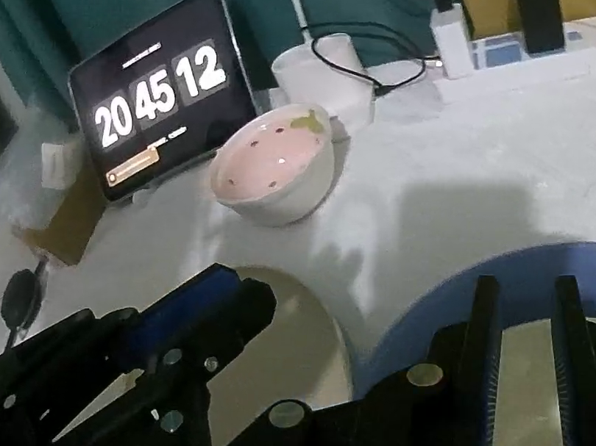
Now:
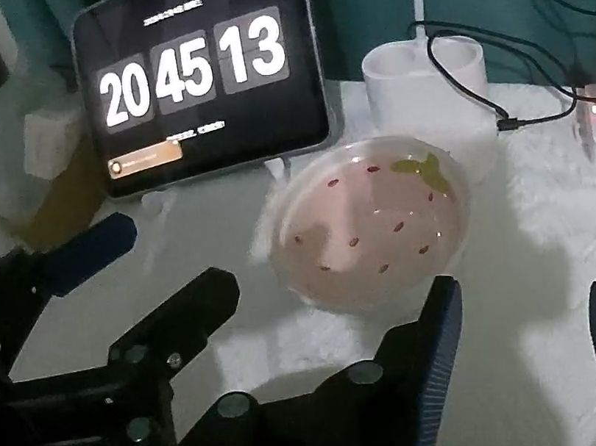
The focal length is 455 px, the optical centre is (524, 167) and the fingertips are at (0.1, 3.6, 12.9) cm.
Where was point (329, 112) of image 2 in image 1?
[256, 105]
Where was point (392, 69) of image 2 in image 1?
[289, 64]
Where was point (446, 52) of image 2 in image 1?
[325, 46]
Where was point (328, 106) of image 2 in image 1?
[254, 101]
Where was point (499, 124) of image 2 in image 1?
[376, 91]
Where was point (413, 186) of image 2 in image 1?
[305, 135]
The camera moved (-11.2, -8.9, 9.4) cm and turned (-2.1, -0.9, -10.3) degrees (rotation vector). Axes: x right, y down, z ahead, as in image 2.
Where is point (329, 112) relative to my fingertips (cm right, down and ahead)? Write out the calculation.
Same point in image 1: (256, 105)
Lens distortion: too large to triangulate
Depth by eye ≈ 33.1 cm
Right of the camera ≈ -15.3 cm
Down from the camera ≈ -4.3 cm
Offset = (right, down, depth) - fingertips = (-15.3, -4.3, 33.1) - (0.1, 3.6, 12.9) = (-15.4, -7.9, 20.2) cm
Between the fingers? no
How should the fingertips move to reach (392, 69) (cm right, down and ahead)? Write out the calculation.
Same point in image 1: (289, 64)
Lens distortion: too large to triangulate
Depth by eye ≈ 31.6 cm
Right of the camera ≈ -9.6 cm
Down from the camera ≈ -7.2 cm
Offset = (right, down, depth) - fingertips = (-9.6, -7.2, 31.6) - (0.1, 3.6, 12.9) = (-9.7, -10.8, 18.7) cm
Between the fingers? no
